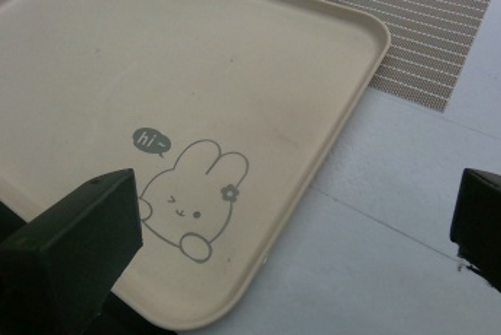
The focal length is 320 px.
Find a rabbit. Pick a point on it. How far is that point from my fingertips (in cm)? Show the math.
Where the fingertips would meet: pixel (290, 179), depth ≈ 11.2 cm
Rabbit: pixel (188, 197), depth ≈ 19.9 cm
Forward = object depth - fingertip depth = 19.9 - 11.2 = 8.7 cm
Right of the fingertips ≈ -5.7 cm
Down from the fingertips ≈ 1.7 cm
Distance = √(forward² + right² + down²) = √(8.7² + (-5.7)² + 1.7²) = 10.5 cm
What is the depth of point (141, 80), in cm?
25.5
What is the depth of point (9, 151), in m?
0.228
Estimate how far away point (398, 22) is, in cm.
27.1
